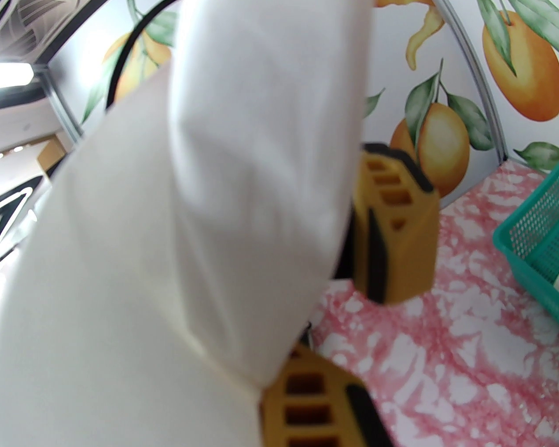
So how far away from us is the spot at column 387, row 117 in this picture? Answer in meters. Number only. 0.648
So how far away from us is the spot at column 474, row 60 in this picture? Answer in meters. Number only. 0.546
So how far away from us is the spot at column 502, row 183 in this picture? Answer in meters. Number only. 0.578
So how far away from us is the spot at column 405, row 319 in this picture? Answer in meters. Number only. 0.488
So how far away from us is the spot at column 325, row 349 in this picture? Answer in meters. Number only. 0.540
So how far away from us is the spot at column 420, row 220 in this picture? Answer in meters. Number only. 0.071
